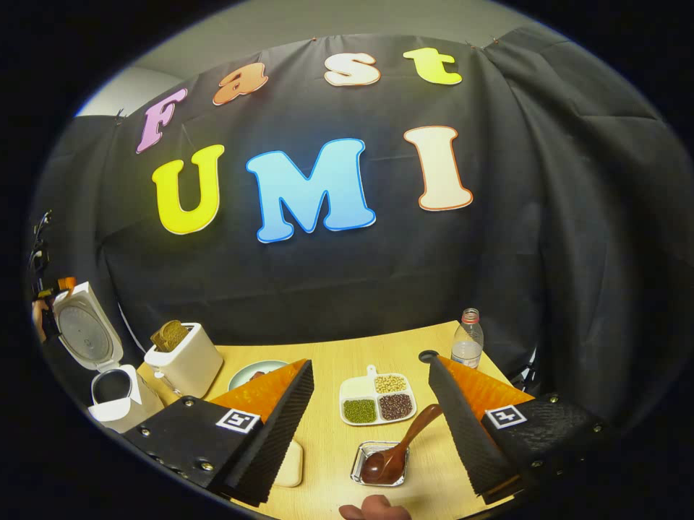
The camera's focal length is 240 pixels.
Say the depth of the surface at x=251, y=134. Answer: Approximately 661 mm.
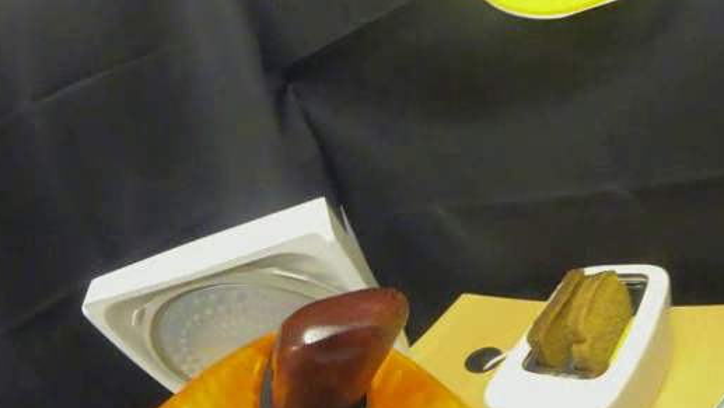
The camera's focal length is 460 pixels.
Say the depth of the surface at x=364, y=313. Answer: Approximately 92 mm.
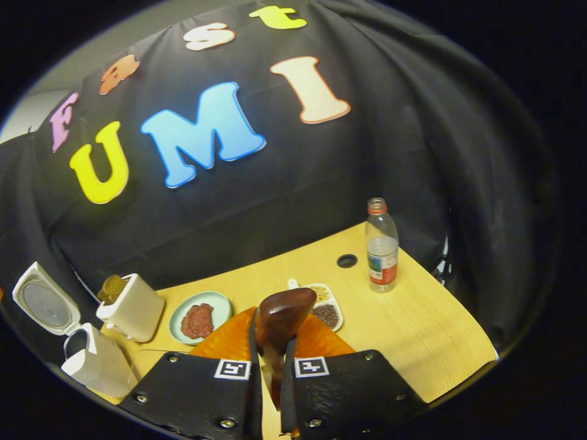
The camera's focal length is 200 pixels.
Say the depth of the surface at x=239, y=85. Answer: Approximately 522 mm.
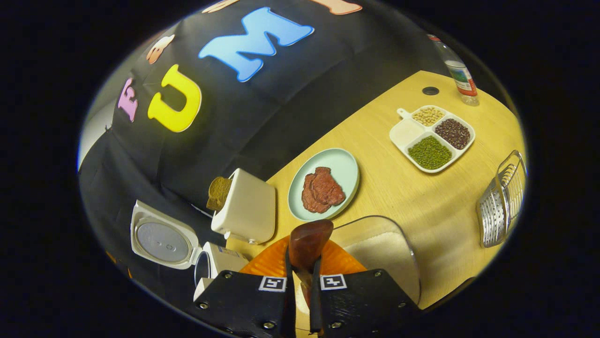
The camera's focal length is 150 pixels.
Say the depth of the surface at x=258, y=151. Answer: Approximately 658 mm.
